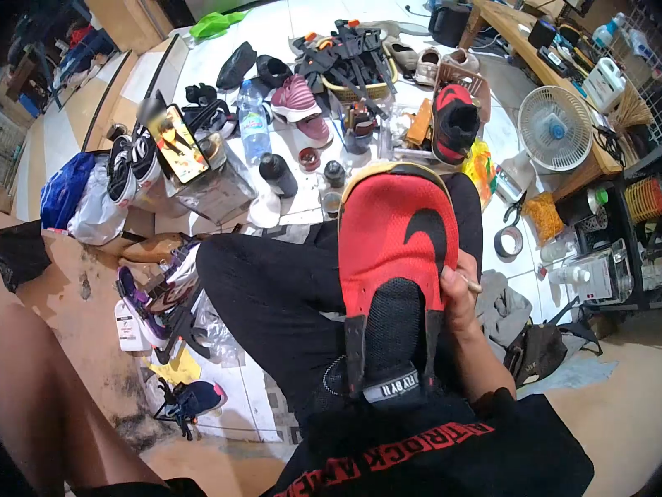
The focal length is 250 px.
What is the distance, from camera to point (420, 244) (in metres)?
0.190

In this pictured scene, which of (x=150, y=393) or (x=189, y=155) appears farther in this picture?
(x=150, y=393)

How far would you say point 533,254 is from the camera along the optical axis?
0.590m

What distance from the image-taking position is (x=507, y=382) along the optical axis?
0.965ft

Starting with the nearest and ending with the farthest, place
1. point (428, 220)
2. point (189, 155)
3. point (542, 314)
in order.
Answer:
1. point (428, 220)
2. point (189, 155)
3. point (542, 314)

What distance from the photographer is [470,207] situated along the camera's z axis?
411 mm

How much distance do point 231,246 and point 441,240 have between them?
0.410 m

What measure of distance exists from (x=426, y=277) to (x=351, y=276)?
0.064 meters

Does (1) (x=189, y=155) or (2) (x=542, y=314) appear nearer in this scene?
(1) (x=189, y=155)

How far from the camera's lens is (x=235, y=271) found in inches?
18.53

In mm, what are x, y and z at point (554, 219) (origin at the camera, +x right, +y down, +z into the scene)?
(650, -80, 518)

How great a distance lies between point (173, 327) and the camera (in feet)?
1.877

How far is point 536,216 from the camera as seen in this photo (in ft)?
1.813

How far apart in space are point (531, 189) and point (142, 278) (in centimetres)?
125.9

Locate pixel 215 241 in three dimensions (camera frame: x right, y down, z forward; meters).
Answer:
(-0.238, -0.014, 0.486)

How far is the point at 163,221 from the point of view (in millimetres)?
697

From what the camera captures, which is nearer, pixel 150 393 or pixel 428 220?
pixel 428 220

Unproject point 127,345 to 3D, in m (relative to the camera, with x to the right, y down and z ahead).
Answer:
(-0.643, 0.308, 0.563)

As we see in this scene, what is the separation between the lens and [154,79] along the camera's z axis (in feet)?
2.273

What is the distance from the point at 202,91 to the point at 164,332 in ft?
2.573

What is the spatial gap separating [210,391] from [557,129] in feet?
3.644

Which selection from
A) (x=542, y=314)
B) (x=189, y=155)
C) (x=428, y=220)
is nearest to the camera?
(x=428, y=220)

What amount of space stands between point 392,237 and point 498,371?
11.90 inches
